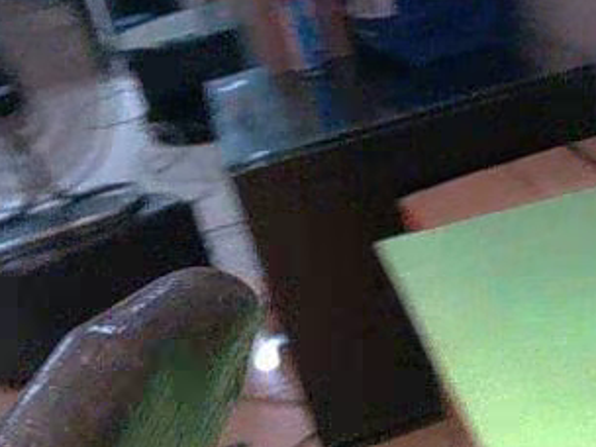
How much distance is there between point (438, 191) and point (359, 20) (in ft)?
1.185

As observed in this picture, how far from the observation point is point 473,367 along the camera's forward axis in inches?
20.37

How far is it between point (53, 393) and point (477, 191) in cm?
91.8

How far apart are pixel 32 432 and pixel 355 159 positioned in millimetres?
917

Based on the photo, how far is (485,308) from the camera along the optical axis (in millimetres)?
577

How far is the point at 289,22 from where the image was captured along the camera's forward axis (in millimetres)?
1231

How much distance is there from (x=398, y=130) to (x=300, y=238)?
0.181 m

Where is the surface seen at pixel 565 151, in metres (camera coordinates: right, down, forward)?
(0.348, -0.092, 0.996)

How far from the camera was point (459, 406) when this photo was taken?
1.595 feet

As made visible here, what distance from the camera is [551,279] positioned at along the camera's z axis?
1.944 feet

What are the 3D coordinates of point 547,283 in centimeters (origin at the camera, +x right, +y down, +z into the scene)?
(19.2, 4.7, 58.8)

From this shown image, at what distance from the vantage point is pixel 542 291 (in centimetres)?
57.8

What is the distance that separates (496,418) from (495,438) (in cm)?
1.6

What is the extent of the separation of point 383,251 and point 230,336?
23.73 inches

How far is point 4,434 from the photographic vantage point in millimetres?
71

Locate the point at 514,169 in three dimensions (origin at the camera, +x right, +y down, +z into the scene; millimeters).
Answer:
(277, -67, 986)

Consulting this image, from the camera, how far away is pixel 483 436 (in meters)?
0.457

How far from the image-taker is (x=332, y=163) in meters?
0.972
